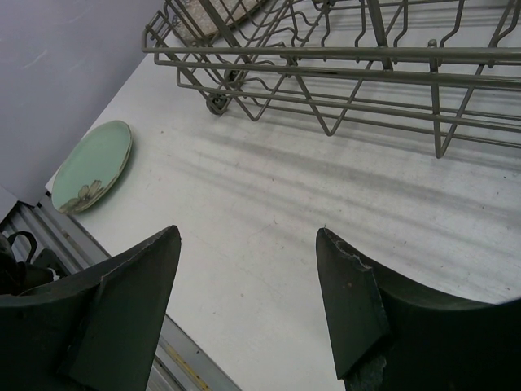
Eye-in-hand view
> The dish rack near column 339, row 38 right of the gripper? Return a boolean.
True
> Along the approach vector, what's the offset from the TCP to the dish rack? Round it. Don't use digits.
Fifteen inches.
